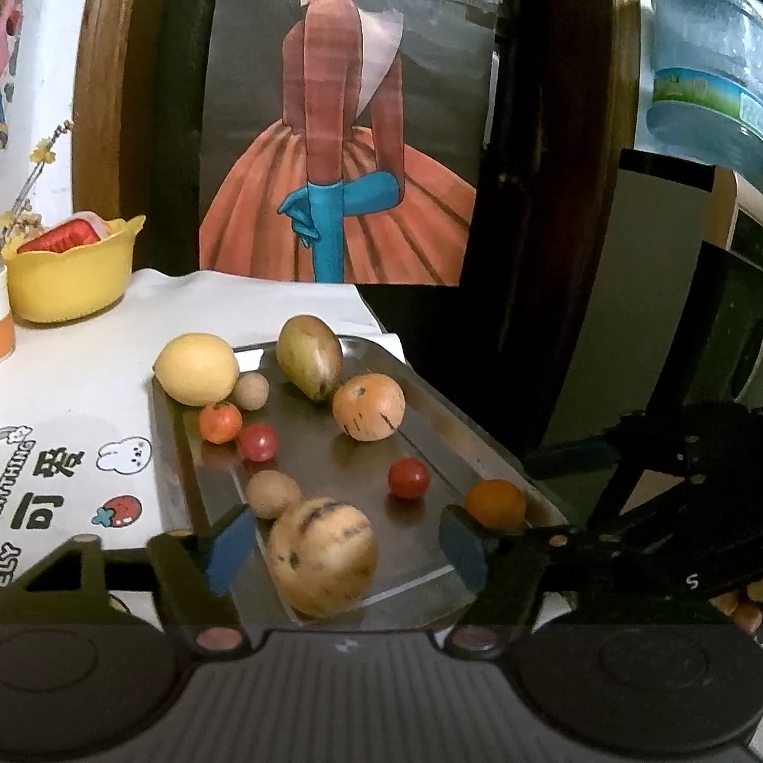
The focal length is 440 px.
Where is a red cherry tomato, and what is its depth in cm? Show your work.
Position in the image: (409, 478)
Edges: (388, 478), (430, 478)
Apparent span = 430 - 388 = 42 px
Actual span ≈ 2.4 cm
Depth = focal length × actual span / apparent span = 440 × 2.4 / 42 = 25.1 cm
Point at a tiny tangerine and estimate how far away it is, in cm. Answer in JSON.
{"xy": [495, 502], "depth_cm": 21.5}
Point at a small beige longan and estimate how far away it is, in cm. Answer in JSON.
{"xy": [250, 393], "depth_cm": 30.9}
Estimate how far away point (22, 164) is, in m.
0.415
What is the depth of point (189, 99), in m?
0.626
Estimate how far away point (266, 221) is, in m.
0.805
